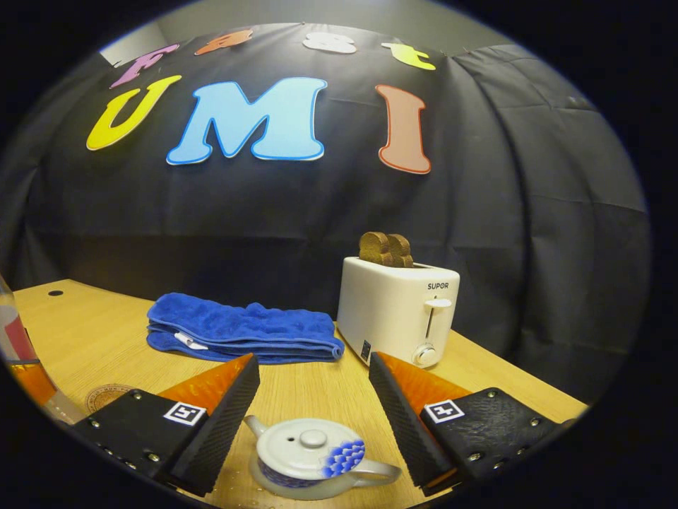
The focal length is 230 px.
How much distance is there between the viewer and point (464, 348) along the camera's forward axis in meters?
0.327

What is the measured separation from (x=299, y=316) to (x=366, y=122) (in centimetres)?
49.9

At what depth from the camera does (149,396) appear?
0.050m

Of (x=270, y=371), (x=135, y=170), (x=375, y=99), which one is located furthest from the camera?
(x=375, y=99)

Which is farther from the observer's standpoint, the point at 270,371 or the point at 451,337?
the point at 451,337

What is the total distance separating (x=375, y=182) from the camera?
1.510 feet

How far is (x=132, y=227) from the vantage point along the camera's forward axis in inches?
13.17

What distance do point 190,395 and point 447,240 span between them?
57.3cm

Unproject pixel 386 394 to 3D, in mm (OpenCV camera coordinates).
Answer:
(30, 88, 103)

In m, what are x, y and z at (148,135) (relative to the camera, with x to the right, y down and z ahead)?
(-0.429, -0.328, 0.314)

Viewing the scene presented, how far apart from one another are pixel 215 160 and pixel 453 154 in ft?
1.926

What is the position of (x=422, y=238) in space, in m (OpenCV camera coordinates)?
(0.196, -0.042, 0.502)

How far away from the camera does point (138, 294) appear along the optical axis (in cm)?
35.7

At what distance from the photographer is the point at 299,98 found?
1.273 ft

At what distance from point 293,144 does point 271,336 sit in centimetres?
39.5

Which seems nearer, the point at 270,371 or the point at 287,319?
the point at 270,371

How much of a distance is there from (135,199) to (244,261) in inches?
12.16

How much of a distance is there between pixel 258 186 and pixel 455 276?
1.218 ft

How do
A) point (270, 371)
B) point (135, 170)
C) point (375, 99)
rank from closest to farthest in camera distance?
point (270, 371) → point (135, 170) → point (375, 99)

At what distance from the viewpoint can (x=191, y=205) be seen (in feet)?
1.188

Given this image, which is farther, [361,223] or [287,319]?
[361,223]

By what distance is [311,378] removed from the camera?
24.5 cm

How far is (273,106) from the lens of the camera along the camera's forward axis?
37.5 centimetres
